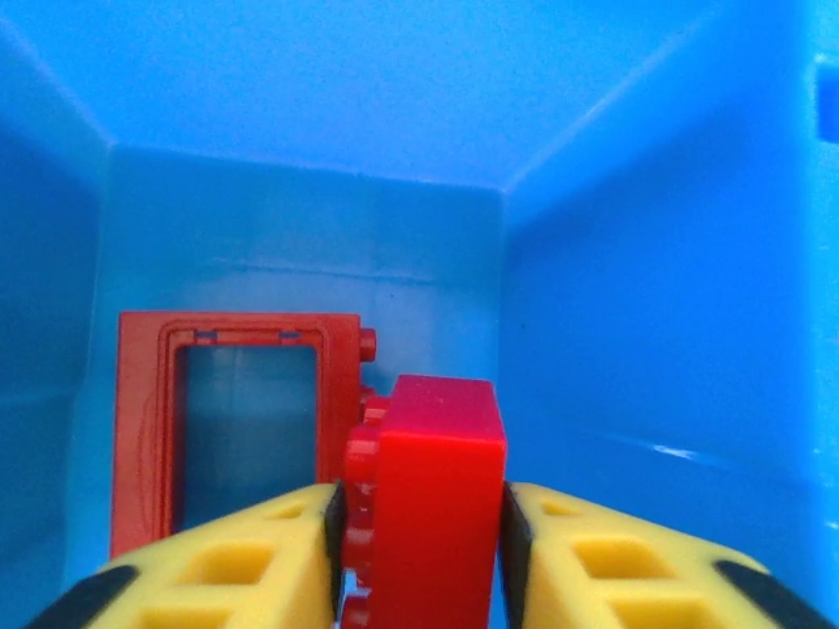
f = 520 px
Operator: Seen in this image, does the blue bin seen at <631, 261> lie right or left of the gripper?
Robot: right
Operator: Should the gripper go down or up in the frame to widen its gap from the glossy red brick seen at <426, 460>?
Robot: down
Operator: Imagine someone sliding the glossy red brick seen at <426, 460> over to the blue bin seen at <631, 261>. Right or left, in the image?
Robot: right
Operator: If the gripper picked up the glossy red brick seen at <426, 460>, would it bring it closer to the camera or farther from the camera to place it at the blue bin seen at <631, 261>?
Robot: farther
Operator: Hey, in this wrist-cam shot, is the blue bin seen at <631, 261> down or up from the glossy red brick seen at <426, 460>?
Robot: up
